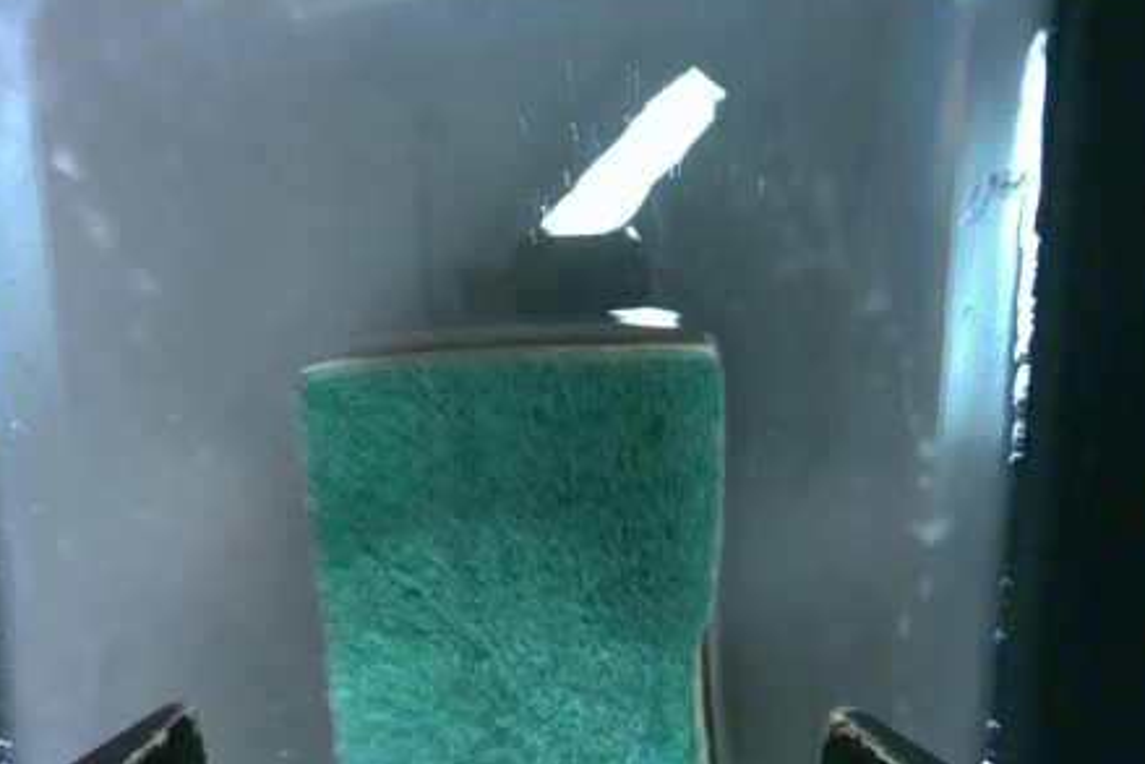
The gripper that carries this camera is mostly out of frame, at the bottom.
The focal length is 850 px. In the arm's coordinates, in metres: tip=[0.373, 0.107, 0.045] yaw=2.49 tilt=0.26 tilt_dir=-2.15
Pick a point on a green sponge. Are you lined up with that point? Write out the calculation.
Green sponge: at (512, 462)
Going straight down, the gripper lands at: (511, 682)
Gap right in the image ≈ 0.000 m
Gap up in the image ≈ 0.029 m
Image right, in the arm's axes = (cos(yaw), sin(yaw)) = (cos(2.49), sin(2.49)) = (-0.795, 0.606)
Image up, in the arm's axes = (-sin(yaw), cos(yaw)) = (-0.606, -0.795)
Move = gap right · image right + gap up · image up = 0.000 · (-0.795, 0.606) + 0.029 · (-0.606, -0.795) = (-0.018, -0.023) m
Goal = tip + move = (0.373, 0.107) + (-0.018, -0.023) = (0.355, 0.084) m
Length of the move = √((-0.018)² + (-0.023)²) = 0.029 m
Lined up (within 0.02 m)? 0.029 ≥ 0.02, so no
